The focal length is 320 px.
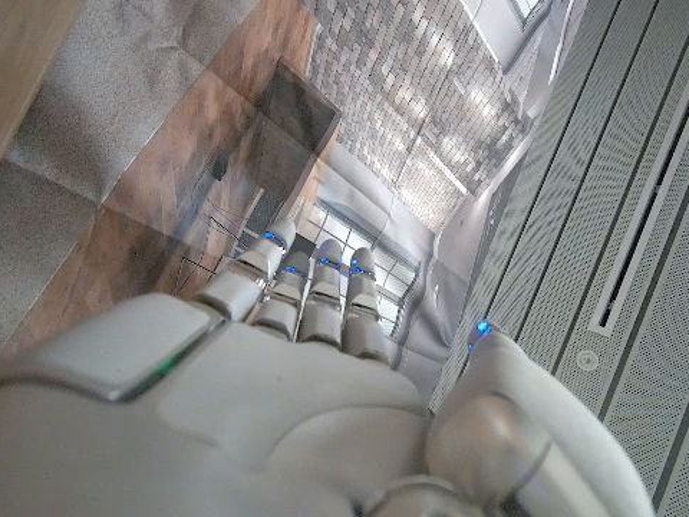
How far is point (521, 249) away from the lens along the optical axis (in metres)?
1.46

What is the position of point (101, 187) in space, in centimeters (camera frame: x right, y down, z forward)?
(-29.3, -8.0, 43.0)

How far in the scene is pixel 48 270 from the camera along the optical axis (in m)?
0.43

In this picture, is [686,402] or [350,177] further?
[686,402]

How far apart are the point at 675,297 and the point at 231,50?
54.93 inches

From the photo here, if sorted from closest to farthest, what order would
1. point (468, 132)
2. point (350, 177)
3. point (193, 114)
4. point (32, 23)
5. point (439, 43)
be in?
point (32, 23) → point (193, 114) → point (350, 177) → point (439, 43) → point (468, 132)

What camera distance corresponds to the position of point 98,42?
16.27 inches

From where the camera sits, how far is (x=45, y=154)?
0.41 m

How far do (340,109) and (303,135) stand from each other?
8.2cm

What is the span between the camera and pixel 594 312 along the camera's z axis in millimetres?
1126

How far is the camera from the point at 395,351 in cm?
70.6

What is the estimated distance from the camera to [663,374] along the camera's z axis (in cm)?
89.3

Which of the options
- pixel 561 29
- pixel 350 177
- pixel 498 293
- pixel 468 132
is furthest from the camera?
pixel 498 293

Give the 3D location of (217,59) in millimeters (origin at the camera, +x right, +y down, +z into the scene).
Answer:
(-173, -255, 474)

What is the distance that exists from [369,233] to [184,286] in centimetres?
32.1

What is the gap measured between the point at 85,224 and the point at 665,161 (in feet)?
5.66

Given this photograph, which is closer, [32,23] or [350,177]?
[32,23]

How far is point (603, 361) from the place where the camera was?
41.10 inches

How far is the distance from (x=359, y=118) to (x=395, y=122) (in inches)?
3.31

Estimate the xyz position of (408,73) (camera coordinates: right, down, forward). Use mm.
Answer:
(128, -331, 616)

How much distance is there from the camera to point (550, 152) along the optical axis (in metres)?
1.52

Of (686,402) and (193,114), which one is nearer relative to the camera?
(193,114)

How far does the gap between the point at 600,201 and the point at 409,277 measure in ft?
3.77
